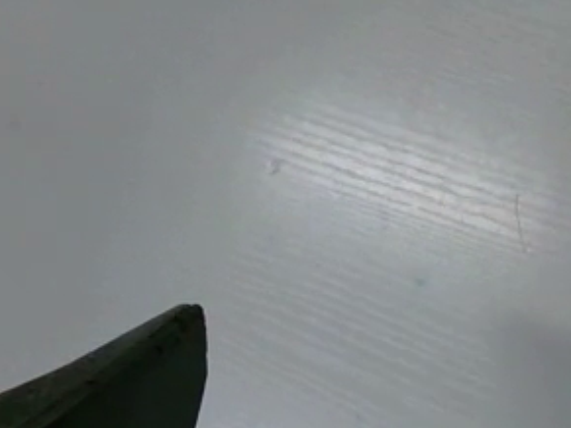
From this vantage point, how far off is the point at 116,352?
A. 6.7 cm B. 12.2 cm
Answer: B
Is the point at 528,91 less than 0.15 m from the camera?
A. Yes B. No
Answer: B
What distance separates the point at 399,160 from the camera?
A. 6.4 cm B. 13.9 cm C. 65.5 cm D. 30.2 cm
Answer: D
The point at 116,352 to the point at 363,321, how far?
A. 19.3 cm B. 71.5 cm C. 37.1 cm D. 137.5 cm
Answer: A
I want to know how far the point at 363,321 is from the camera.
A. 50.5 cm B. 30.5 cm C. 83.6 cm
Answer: B
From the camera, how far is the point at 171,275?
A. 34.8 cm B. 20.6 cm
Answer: A
